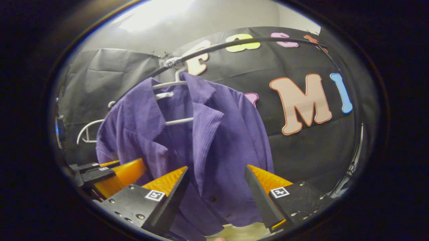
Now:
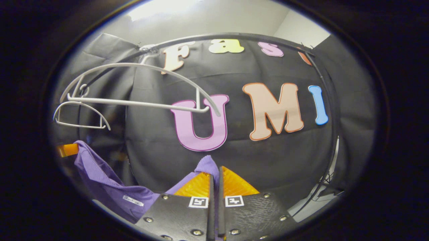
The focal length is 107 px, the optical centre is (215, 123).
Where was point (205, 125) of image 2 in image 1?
hidden
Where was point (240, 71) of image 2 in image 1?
[263, 67]
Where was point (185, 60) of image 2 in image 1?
[207, 63]
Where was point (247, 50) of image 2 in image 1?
[263, 45]
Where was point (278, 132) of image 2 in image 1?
[308, 124]
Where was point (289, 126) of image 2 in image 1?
[318, 117]
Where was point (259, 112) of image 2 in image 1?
[289, 106]
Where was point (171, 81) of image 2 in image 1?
hidden
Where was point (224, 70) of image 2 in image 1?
[248, 68]
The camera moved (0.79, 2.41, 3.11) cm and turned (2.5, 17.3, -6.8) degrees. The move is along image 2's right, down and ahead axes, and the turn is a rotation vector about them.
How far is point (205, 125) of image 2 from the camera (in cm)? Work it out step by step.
Same point in image 1: hidden, so can't triangulate
Depth: about 50.1 cm
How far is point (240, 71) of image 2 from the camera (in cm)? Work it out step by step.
Same point in image 1: (263, 67)
Lens distortion: too large to triangulate
Depth: about 50.8 cm
